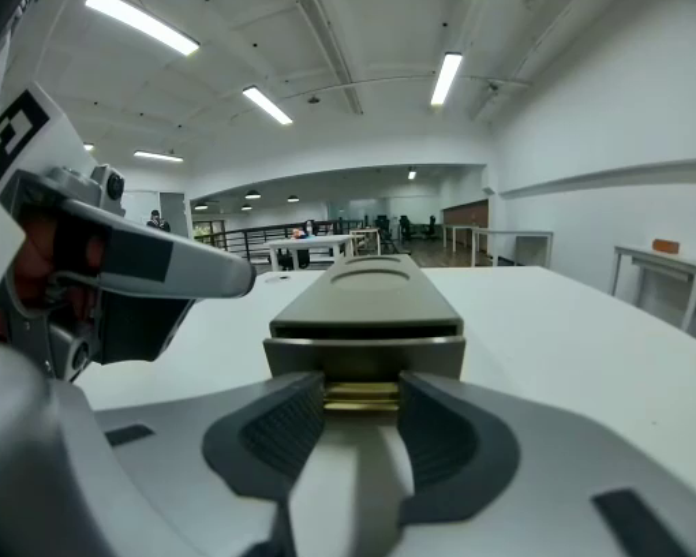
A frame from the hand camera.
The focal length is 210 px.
> Based on this photo, what's the distance between the box @ (370, 294) and the spot at (384, 127)?
4.78m
> Give me the depth of the box @ (370, 294).
0.14m
> what is distance between the spot at (414, 326) and the spot at (205, 356)
0.23m
> If I'm looking through this camera, how far away is the spot at (386, 131)?
3.67m
